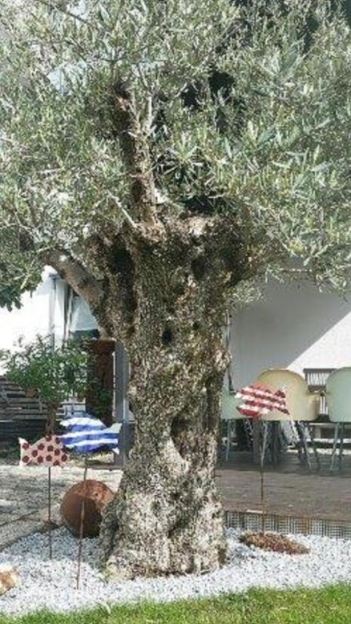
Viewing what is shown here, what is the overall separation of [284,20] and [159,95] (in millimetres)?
1090

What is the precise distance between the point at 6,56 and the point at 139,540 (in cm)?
304

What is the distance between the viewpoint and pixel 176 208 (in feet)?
15.3

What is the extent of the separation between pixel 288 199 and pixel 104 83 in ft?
4.58

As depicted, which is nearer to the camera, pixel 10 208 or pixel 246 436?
pixel 10 208

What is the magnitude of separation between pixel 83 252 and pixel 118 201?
39.6 inches

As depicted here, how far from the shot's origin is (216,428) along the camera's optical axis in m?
4.95

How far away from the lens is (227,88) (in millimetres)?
5470

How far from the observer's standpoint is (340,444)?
8.49 metres

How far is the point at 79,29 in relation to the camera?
4.26 meters

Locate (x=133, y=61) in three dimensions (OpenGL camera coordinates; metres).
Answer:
(-0.23, 1.37, -4.17)

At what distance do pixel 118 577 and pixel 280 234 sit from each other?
221 centimetres

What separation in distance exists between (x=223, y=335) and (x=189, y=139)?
1465 mm

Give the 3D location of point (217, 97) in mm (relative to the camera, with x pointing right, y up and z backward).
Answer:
(288, 1468, -5229)

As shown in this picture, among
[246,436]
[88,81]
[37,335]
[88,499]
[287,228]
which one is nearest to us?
[287,228]

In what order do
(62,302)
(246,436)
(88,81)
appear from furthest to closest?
(62,302)
(246,436)
(88,81)

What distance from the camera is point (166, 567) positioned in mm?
4603

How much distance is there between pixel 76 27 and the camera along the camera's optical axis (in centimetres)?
428

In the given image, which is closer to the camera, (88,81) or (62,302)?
(88,81)

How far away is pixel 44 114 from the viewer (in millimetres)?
4501

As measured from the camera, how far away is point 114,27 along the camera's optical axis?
404cm

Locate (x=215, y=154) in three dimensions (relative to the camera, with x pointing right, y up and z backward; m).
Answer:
(0.21, 0.83, -4.04)

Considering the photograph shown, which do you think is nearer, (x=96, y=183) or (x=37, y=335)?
(x=96, y=183)
